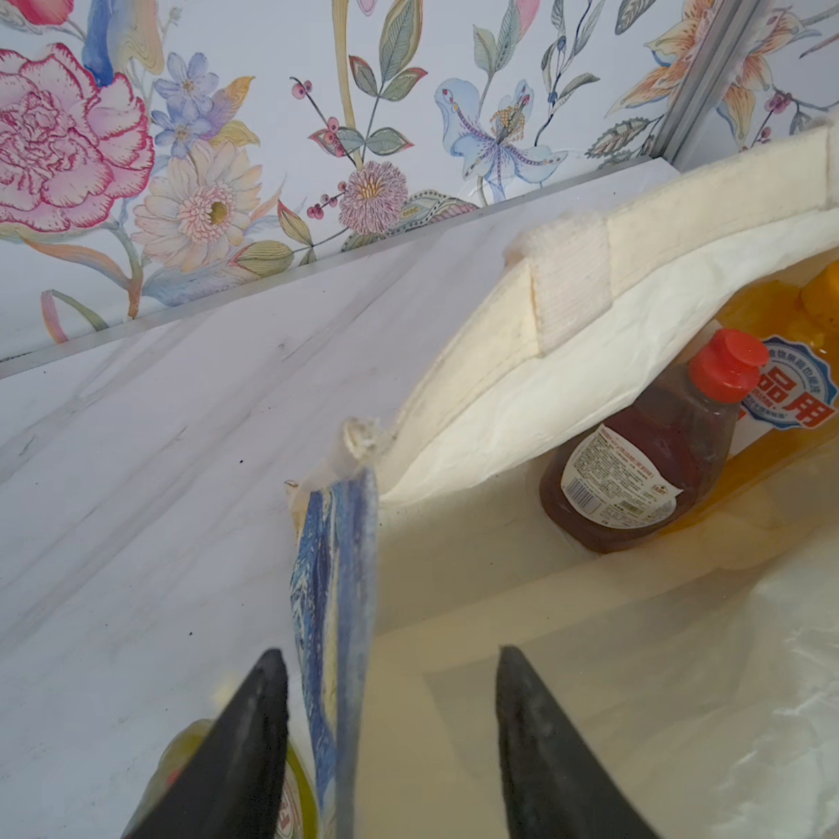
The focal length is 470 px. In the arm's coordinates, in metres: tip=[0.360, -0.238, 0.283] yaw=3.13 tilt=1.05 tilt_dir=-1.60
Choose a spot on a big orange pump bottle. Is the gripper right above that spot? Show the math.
Big orange pump bottle: pixel (804, 392)
Spot straight below the gripper: (377, 721)
Offset right in the picture ≈ 0.212 m
Offset up in the picture ≈ 0.127 m
Picture right, in the arm's axes = (cos(yaw), sin(yaw)) = (cos(3.13), sin(3.13)) = (-1.000, 0.012)
Picture up, in the arm's axes = (-sin(yaw), cos(yaw)) = (-0.012, -1.000)
Move = offset right × picture right + offset up × picture up = 0.212 × (-1.000, 0.012) + 0.127 × (-0.012, -1.000) = (-0.214, -0.124) m
New position = tip + move = (0.360, -0.238) + (-0.214, -0.124) = (0.146, -0.362) m
Length of the move = √((-0.214)² + (-0.124)²) = 0.247 m
Lined up (within 0.02 m)? 0.247 ≥ 0.02, so no
